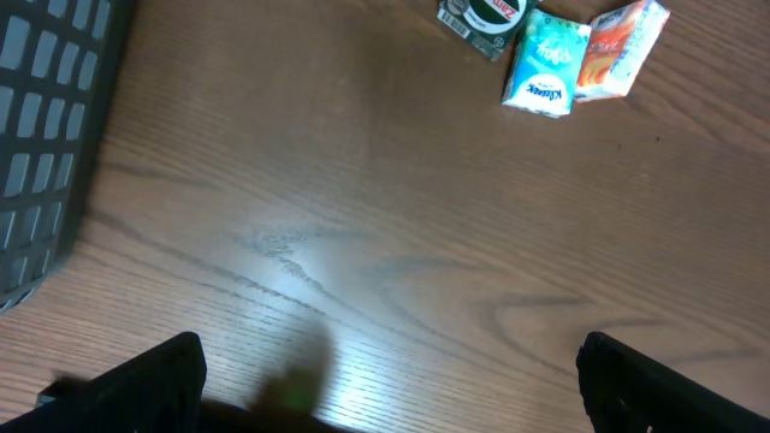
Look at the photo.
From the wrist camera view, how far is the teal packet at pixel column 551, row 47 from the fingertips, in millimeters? 308 millimeters
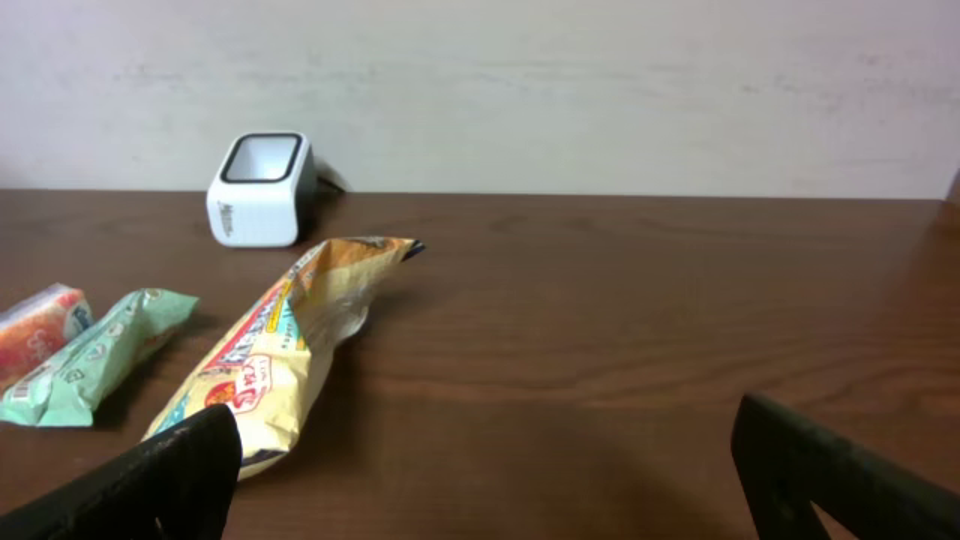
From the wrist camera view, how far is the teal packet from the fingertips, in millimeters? 318 millimeters
